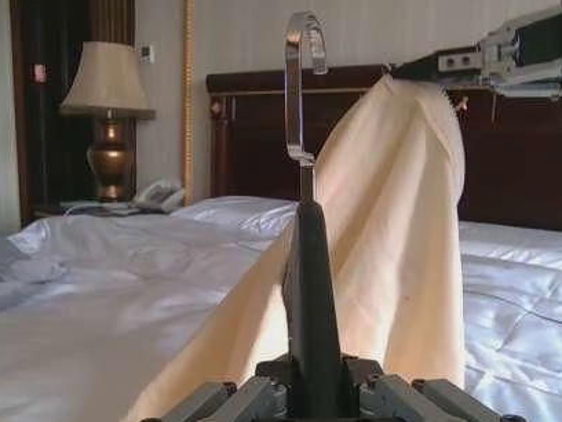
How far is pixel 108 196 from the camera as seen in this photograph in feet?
8.550

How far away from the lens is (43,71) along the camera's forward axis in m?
3.487

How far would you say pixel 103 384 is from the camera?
66.0 cm

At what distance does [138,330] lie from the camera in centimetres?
84.7

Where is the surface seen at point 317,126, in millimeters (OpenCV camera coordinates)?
(142, -325, 2130)

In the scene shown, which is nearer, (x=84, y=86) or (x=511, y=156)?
(x=511, y=156)

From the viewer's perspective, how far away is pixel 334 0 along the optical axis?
211.5cm

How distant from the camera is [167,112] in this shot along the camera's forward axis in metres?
2.684

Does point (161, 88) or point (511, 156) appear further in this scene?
point (161, 88)

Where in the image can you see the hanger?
[294, 102]

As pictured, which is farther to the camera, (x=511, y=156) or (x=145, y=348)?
(x=511, y=156)

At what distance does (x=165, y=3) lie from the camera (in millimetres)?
2633

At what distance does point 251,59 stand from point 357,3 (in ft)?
1.723

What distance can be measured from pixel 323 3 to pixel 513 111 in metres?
0.861

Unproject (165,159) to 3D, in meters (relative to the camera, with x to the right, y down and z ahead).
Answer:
(-0.567, -0.252, 2.713)

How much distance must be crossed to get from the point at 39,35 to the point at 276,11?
1934 mm

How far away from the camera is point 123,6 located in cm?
278.3

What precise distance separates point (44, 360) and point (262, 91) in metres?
1.705
